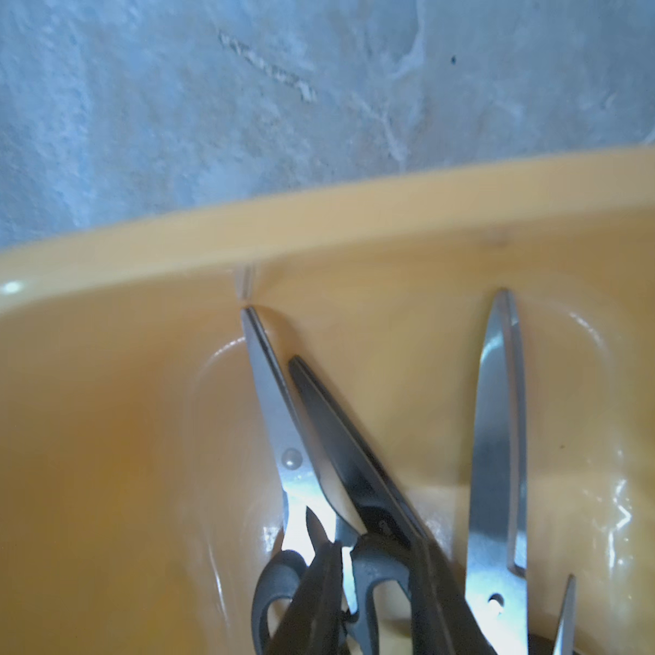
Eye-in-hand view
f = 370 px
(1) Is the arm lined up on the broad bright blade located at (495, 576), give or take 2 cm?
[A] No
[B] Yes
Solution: A
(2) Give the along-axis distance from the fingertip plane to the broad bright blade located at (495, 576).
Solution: 0.005 m
